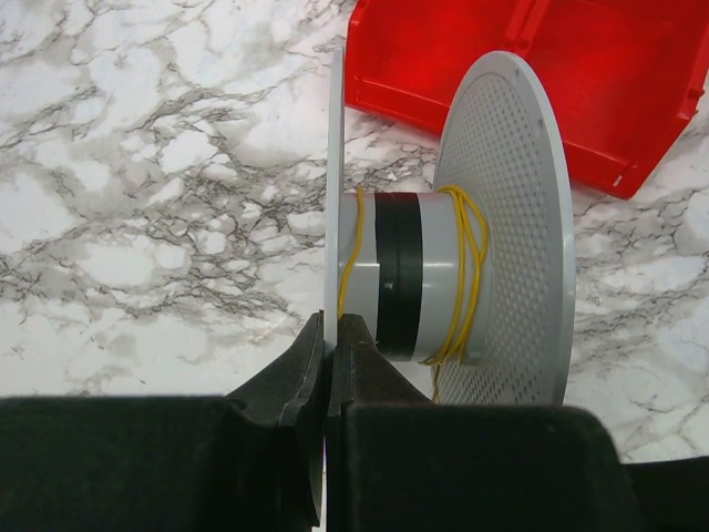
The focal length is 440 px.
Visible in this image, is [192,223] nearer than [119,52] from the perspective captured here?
Yes

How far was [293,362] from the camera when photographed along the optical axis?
0.098 m

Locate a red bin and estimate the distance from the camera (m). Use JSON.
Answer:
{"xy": [609, 83], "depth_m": 0.360}

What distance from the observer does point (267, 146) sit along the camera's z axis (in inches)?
15.94

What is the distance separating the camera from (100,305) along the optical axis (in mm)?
407

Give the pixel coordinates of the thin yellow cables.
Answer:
(474, 261)

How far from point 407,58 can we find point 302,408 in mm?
391

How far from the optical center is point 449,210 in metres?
0.183

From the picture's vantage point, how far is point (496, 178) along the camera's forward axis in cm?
16.2

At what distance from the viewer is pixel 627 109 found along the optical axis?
1.161ft

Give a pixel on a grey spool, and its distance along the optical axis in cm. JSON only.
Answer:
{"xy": [427, 277], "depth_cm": 17.2}

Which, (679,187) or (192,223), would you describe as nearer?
(679,187)

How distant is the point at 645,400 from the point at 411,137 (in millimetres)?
280

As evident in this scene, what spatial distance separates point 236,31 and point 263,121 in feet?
0.345

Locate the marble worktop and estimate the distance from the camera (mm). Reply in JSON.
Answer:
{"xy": [143, 166], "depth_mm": 423}

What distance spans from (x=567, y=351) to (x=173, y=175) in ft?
1.301

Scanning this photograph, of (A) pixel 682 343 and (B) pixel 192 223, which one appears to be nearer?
(A) pixel 682 343

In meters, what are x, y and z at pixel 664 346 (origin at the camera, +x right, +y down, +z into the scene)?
(0.233, 0.057, 0.326)

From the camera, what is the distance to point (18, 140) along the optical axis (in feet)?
1.486

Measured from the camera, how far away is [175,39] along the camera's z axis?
0.441 m

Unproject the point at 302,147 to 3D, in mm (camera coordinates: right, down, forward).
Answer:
(-50, -113, 399)
